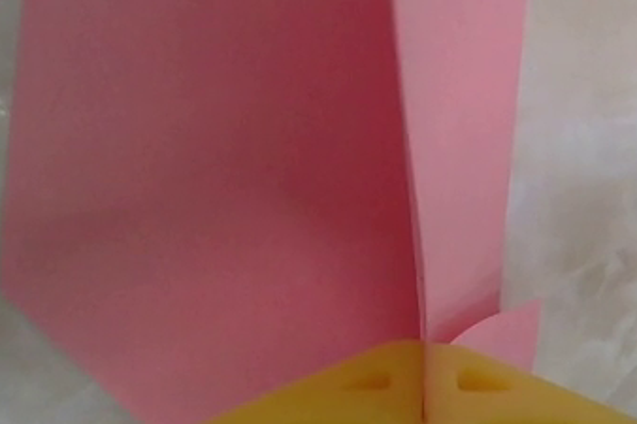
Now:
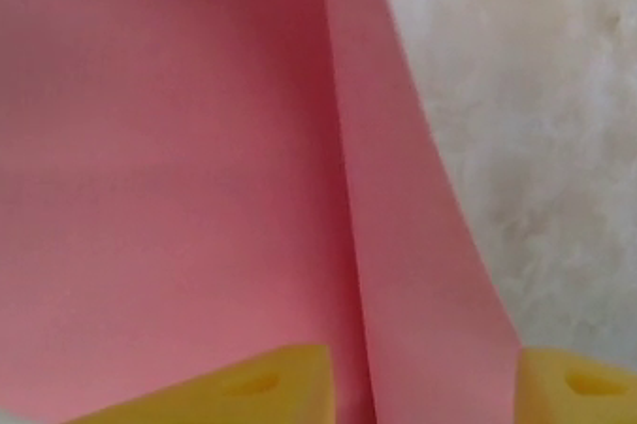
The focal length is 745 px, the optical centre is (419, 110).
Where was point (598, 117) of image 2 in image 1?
out of view
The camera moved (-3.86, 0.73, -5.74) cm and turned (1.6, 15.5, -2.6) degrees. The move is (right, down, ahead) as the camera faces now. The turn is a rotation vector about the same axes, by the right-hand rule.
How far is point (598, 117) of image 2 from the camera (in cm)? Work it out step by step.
Same point in image 1: out of view, so can't triangulate
Depth ≈ 27.6 cm
